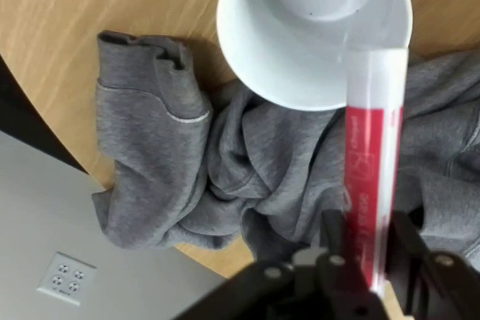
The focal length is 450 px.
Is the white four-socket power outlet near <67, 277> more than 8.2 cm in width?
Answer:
Yes.
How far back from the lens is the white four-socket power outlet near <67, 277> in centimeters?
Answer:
In camera coordinates, the white four-socket power outlet near <67, 277> has a depth of 137.4 cm.
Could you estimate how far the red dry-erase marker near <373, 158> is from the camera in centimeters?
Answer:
From where the picture was taken, the red dry-erase marker near <373, 158> is about 14.5 cm away.
